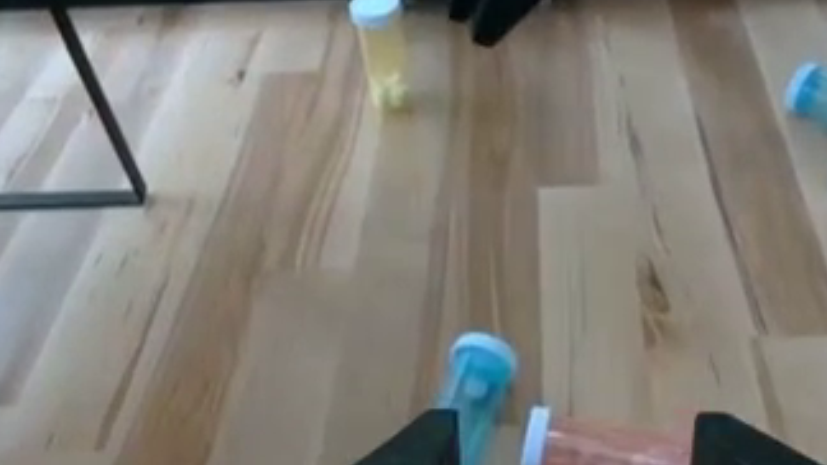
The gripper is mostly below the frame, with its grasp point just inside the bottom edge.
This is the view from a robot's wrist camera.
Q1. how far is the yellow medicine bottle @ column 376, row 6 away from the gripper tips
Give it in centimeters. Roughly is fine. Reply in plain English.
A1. The Euclidean distance from the gripper fingertips to the yellow medicine bottle @ column 376, row 6 is 38 cm.

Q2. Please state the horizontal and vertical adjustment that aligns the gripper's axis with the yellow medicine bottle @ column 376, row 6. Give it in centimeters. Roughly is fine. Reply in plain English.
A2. Aligning the claw with the yellow medicine bottle @ column 376, row 6 in the gripper's frame takes 8 cm to the left and 6 cm up.

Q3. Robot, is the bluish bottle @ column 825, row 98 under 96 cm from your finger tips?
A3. Yes

